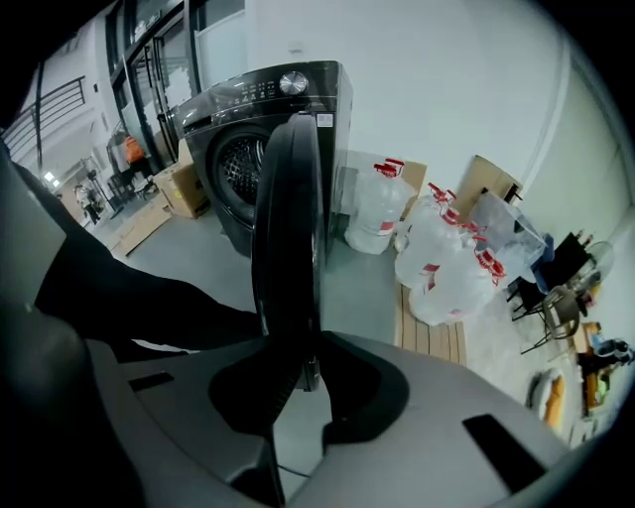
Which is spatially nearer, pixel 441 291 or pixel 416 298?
pixel 441 291

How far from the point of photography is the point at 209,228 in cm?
106.3

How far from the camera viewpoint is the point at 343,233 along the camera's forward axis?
98.4cm

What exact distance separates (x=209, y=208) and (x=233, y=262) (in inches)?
32.43

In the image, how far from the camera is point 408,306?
29.46 inches

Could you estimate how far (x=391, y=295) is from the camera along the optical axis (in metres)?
0.724

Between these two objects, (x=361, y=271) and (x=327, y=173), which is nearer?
(x=327, y=173)

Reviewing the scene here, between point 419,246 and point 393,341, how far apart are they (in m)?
0.482

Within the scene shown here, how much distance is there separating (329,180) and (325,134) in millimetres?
124

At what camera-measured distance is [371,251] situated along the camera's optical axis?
2.832 ft

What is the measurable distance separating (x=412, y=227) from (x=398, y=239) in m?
0.280

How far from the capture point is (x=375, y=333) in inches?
23.90

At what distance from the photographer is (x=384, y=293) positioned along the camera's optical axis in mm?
730

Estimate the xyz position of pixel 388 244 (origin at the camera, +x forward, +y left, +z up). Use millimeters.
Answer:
(927, -496, 87)

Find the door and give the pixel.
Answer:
(288, 219)

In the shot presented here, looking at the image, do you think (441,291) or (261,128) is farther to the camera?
(441,291)

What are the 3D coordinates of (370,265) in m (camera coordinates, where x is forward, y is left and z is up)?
(0.833, -0.330, -0.044)

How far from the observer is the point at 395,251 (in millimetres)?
931
